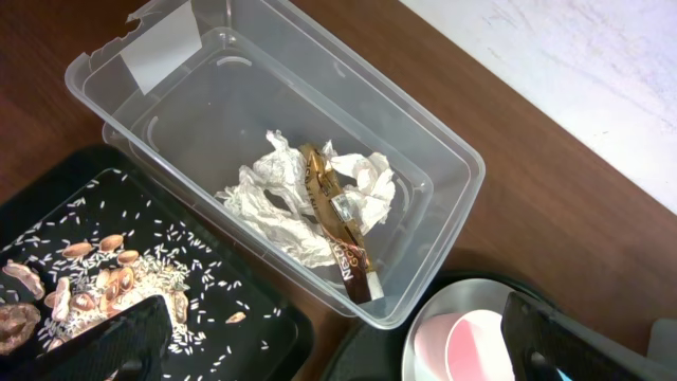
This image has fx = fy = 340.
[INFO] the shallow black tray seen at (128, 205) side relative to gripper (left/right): left
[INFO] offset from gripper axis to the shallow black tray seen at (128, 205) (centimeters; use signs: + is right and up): (-20, -8)
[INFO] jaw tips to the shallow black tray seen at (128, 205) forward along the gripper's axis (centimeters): 22
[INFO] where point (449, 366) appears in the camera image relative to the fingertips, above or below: below
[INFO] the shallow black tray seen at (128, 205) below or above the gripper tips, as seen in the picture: above
